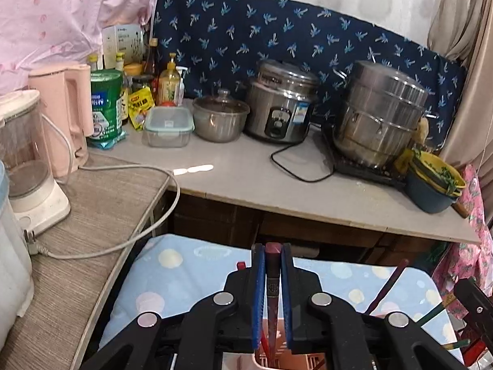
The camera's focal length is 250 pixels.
Were the two exactly the same model, which would appear tinier in this gripper's view, the rice cooker or the pink kettle? Answer: The rice cooker.
If a ripple spread out evenly in all directions from the camera, which object would it pass first, the pink kettle or the stacked steel steamer? Answer: The pink kettle.
If the pink kettle and the stacked steel steamer swapped places, would the pink kettle end up farther right in the picture? Answer: Yes.
If a wiper moved leftward across the whole photo, which would it pass later, the rice cooker or the pink kettle? Answer: The pink kettle.
